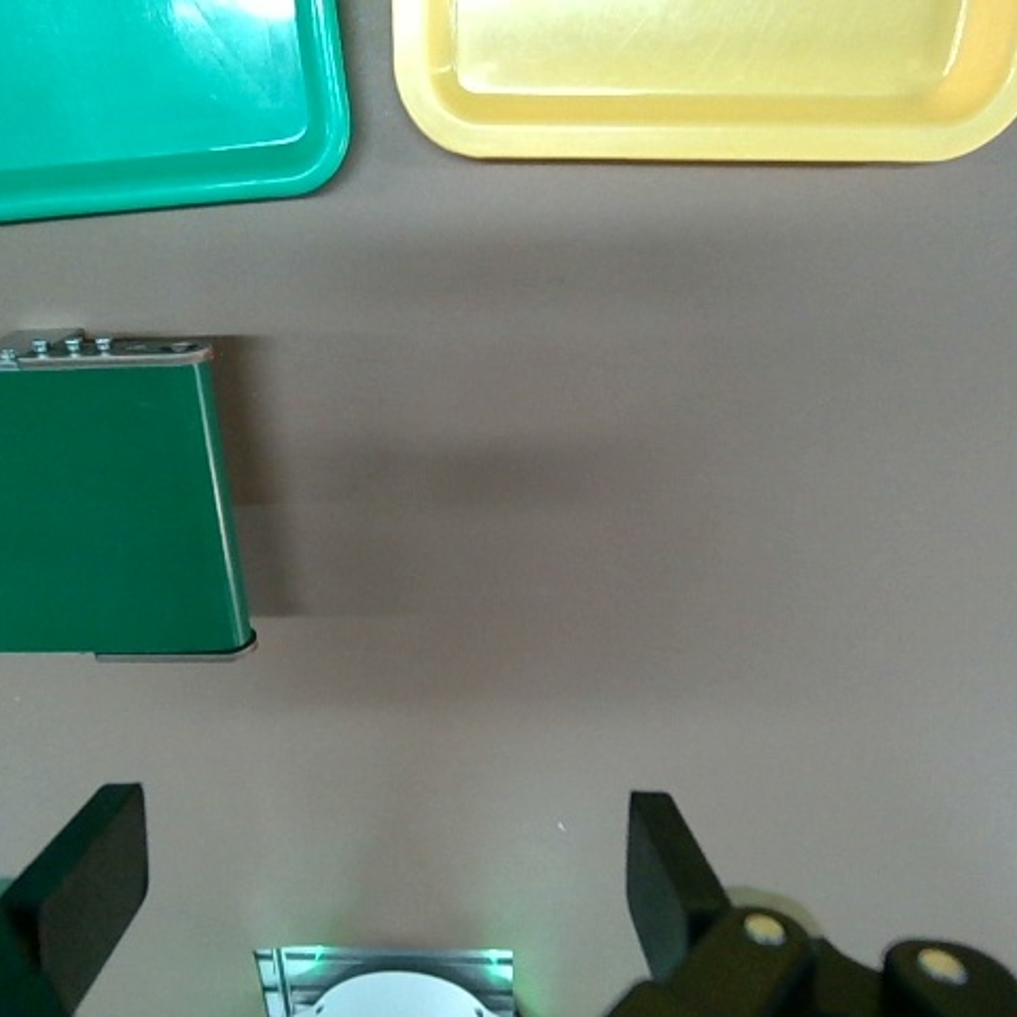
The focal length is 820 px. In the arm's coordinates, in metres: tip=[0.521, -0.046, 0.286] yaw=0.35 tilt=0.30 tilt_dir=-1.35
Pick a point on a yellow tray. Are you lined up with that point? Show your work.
Yellow tray: at (507, 79)
Where the gripper would land: (443, 401)
Offset right in the picture ≈ 0.029 m
Offset up in the picture ≈ 0.150 m
Picture right, in the arm's axes = (cos(yaw), sin(yaw)) = (cos(0.35), sin(0.35)) = (0.939, 0.343)
Picture up, in the arm's axes = (-sin(yaw), cos(yaw)) = (-0.343, 0.939)
Move = offset right × picture right + offset up × picture up = 0.029 × (0.939, 0.343) + 0.150 × (-0.343, 0.939) = (-0.024, 0.151) m
New position = tip + move = (0.521, -0.046) + (-0.024, 0.151) = (0.497, 0.105) m
Distance to move = √((-0.024)² + 0.151²) = 0.153 m
Lined up (within 0.02 m)? 0.153 ≥ 0.02, so no
